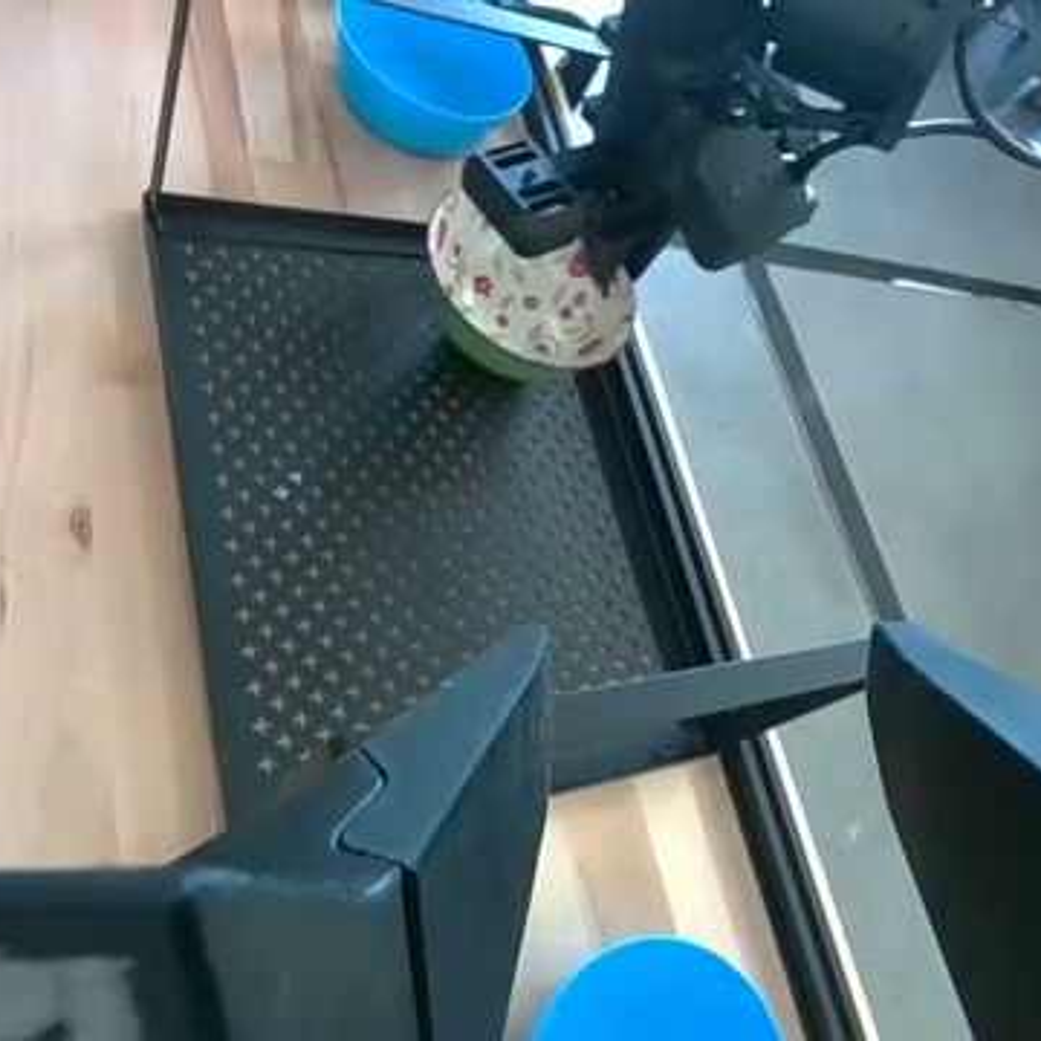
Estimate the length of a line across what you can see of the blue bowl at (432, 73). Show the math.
True size ≈ 10.6 cm
Edges: (339, 63), (515, 110)
Size in the image = √((515 − 339)² + (110 − 63)²) = 182 px
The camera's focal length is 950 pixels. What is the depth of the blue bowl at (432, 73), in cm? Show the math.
Distance from the camera = focal length × true size / size in the image = 950 × 10.6 / 182 = 55.3 cm
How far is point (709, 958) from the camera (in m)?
0.38
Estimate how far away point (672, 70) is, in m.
0.38
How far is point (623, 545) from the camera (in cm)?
50.9
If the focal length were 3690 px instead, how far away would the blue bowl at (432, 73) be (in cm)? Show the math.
Distance from the camera = focal length × true size / size in the image = 3690 × 10.6 / 182 = 214.9 cm
